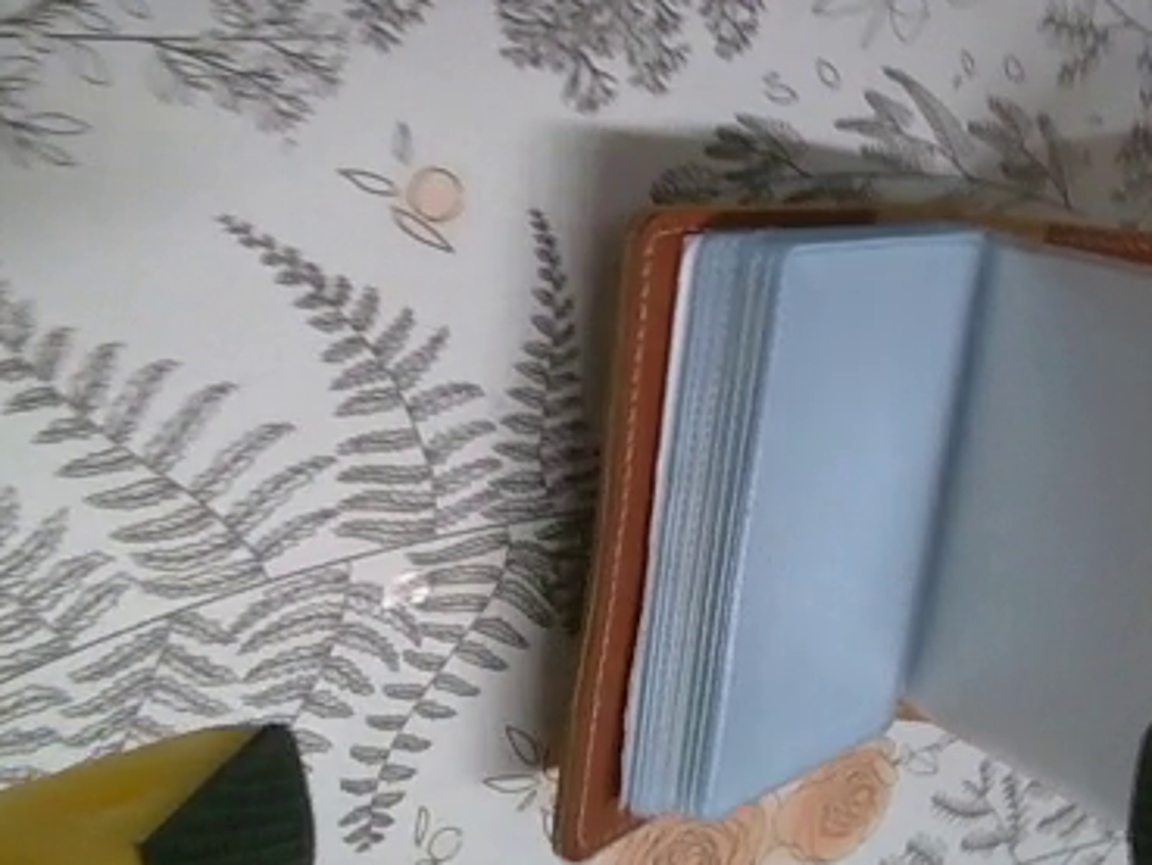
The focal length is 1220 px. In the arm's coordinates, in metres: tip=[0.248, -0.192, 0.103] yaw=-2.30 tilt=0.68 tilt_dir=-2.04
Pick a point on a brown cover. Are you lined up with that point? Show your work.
Brown cover: at (594, 816)
Where the gripper would land, going straight down: (296, 444)
Offset right in the picture ≈ 0.033 m
Offset up in the picture ≈ -0.066 m
Picture right, in the arm's axes = (cos(yaw), sin(yaw)) = (cos(-2.30), sin(-2.30)) = (-0.666, -0.746)
Picture up, in the arm's axes = (-sin(yaw), cos(yaw)) = (0.746, -0.666)
Move = offset right × picture right + offset up × picture up = 0.033 × (-0.666, -0.746) + (-0.066) × (0.746, -0.666) = (-0.071, 0.019) m
Target = tip + move = (0.248, -0.192) + (-0.071, 0.019) = (0.177, -0.173) m
Length of the move = √((-0.071)² + 0.019²) = 0.073 m
Lined up (within 0.02 m)? 0.073 ≥ 0.02, so no
